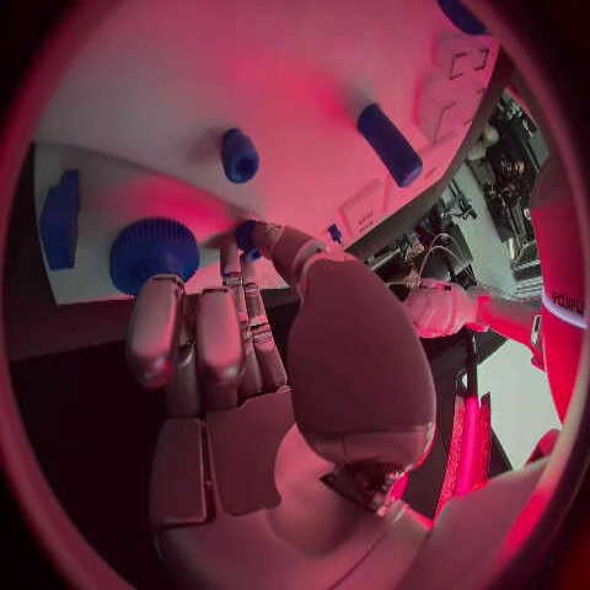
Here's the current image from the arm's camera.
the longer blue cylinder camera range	5.9cm
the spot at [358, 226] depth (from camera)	22.3cm
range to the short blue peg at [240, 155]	4.7cm
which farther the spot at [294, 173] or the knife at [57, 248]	Not in this picture
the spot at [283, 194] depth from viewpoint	10.5cm
